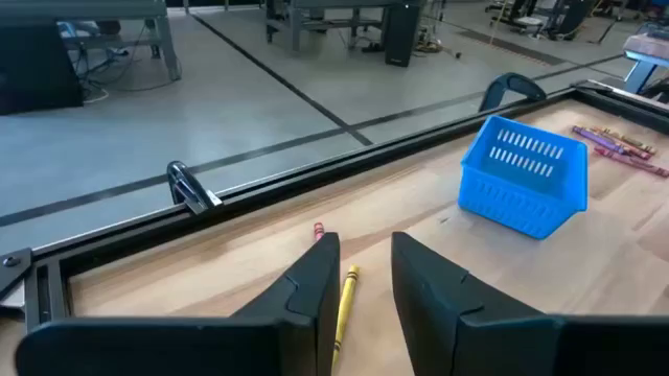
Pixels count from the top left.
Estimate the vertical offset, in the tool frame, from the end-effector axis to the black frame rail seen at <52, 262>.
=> 8.1 centimeters down
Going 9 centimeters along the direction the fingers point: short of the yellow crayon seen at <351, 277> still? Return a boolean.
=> true
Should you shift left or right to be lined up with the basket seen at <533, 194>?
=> right
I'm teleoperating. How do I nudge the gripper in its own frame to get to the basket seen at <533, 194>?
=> 17.0 centimeters right, 5.3 centimeters down, 19.3 centimeters forward
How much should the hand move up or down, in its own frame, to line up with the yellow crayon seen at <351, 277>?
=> 10.5 centimeters down
